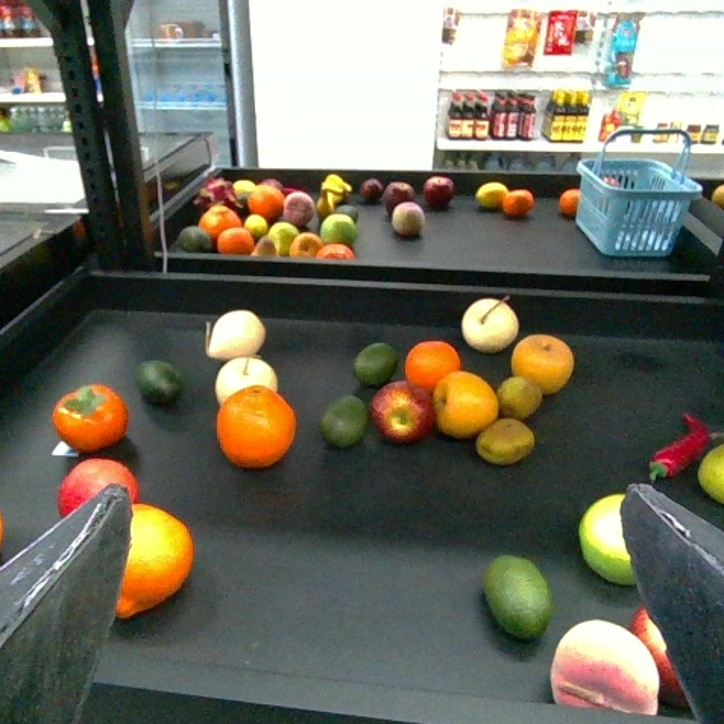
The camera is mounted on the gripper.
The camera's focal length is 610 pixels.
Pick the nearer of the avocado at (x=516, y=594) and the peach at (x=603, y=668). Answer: The peach
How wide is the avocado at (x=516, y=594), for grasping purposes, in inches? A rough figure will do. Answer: 2 inches
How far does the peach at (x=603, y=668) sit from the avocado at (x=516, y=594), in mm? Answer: 94 millimeters
